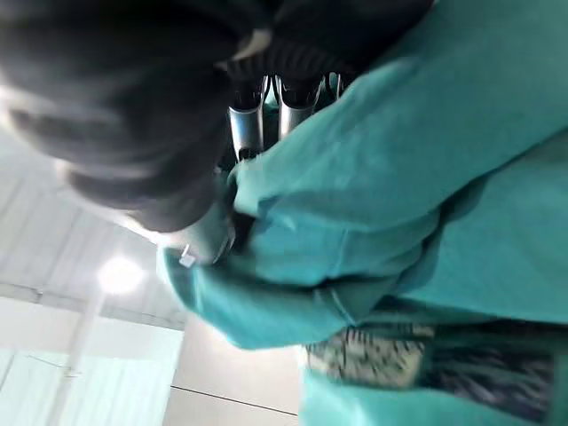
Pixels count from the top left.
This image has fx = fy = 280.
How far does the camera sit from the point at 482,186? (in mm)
Approximately 95 mm.

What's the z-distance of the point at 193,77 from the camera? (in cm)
Approximately 6.4 cm.

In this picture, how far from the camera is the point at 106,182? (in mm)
Approximately 78 mm.

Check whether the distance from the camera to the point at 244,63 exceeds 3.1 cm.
Yes.

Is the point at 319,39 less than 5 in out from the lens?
Yes.

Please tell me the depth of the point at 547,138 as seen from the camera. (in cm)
Approximately 7.7 cm.

